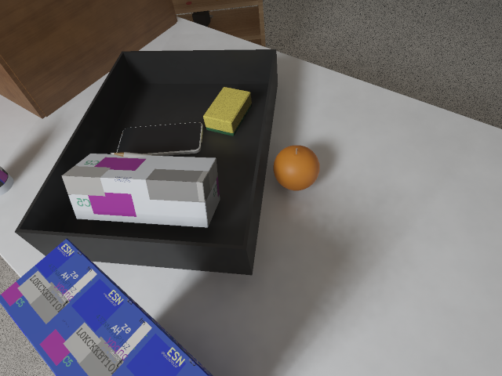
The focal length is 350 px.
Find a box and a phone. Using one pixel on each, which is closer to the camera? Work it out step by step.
Box: at (144, 189), depth ≈ 46.0 cm
Phone: at (162, 139), depth ≈ 61.4 cm
Compare the depths: 46.0 < 61.4
Closer to the camera: box
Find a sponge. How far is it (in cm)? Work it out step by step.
Pixel: (227, 111)
Edge pixels: (215, 131), (240, 90)
Apparent size = √((240 - 215)² + (131 - 90)²) = 48 px
True size ≈ 8.9 cm
Distance = focal length × true size / apparent size = 350 × 8.9 / 48 = 64.9 cm
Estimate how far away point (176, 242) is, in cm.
41.6
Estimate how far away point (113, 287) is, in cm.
23.9
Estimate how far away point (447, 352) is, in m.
0.39
